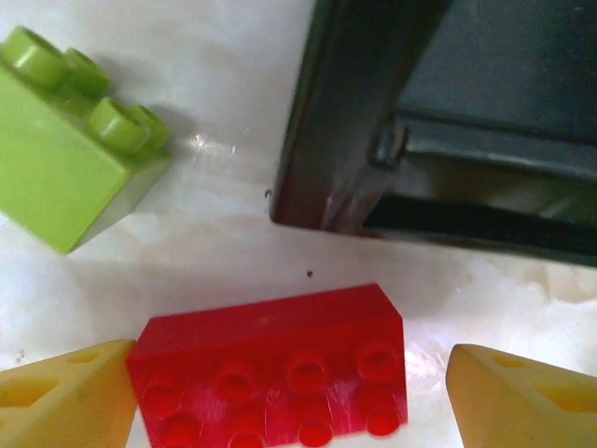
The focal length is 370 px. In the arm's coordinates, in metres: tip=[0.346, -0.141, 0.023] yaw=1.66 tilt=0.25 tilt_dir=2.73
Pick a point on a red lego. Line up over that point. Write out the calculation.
Red lego: pixel (305, 369)
Going straight down, the gripper lands at: (295, 361)
Offset right in the picture ≈ 0.001 m
Offset up in the picture ≈ 0.003 m
Picture right, in the arm's axes = (cos(yaw), sin(yaw)) = (cos(1.66), sin(1.66)) = (-0.089, 0.996)
Picture up, in the arm's axes = (-sin(yaw), cos(yaw)) = (-0.996, -0.089)
Move = offset right × picture right + offset up × picture up = 0.001 × (-0.089, 0.996) + 0.003 × (-0.996, -0.089) = (-0.003, 0.001) m
Goal = tip + move = (0.346, -0.141) + (-0.003, 0.001) = (0.343, -0.140) m
Distance to move = √((-0.003)² + 0.001²) = 0.003 m
Lined up already (within 0.02 m)? 0.003 < 0.02, so yes
